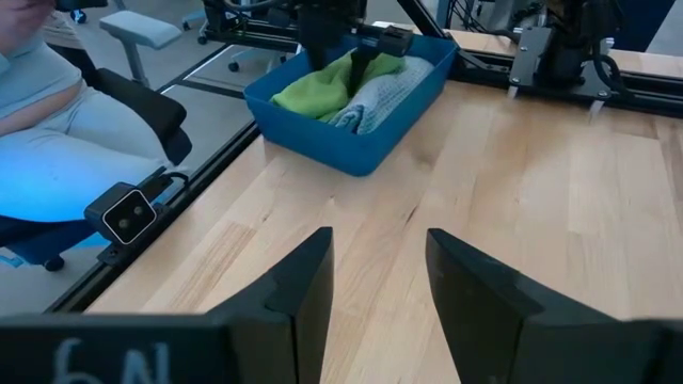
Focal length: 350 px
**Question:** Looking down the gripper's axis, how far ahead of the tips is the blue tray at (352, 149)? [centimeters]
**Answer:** About 26.8 cm along the axis.

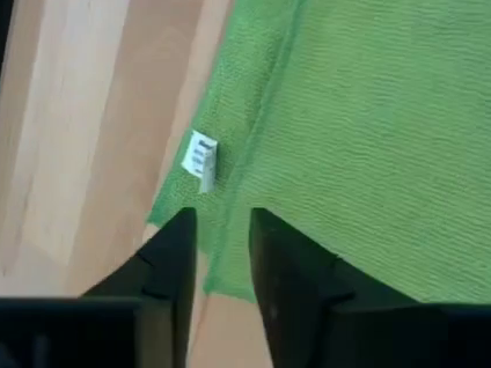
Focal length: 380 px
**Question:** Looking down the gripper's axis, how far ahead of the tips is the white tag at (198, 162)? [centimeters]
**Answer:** About 8.5 cm along the axis.

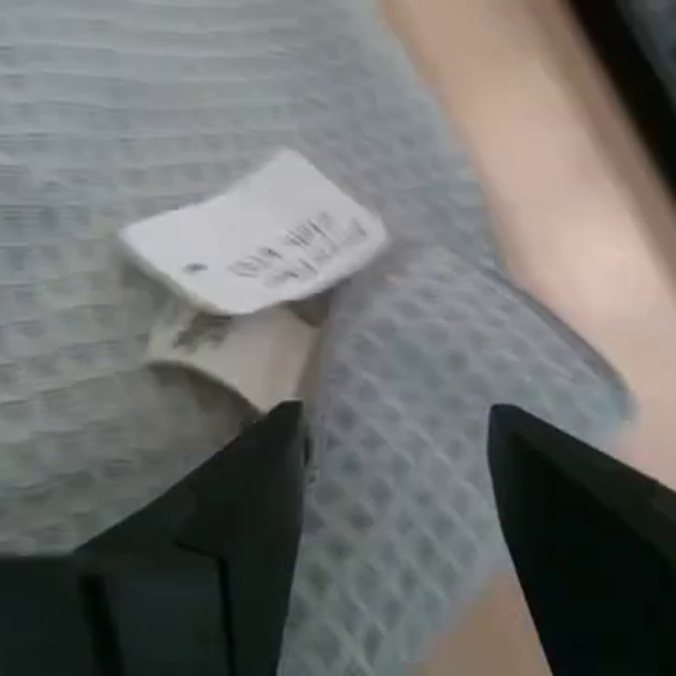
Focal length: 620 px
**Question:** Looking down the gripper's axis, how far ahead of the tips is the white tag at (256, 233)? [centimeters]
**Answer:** About 4.3 cm along the axis.

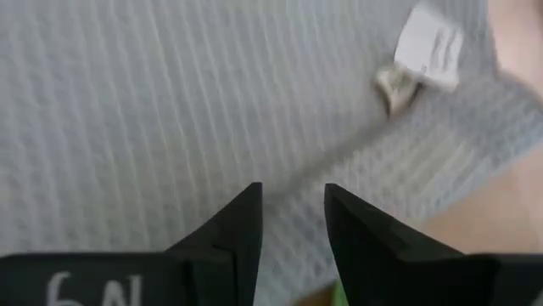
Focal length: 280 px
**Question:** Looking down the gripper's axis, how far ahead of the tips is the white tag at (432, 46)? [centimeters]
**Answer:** About 7.3 cm along the axis.

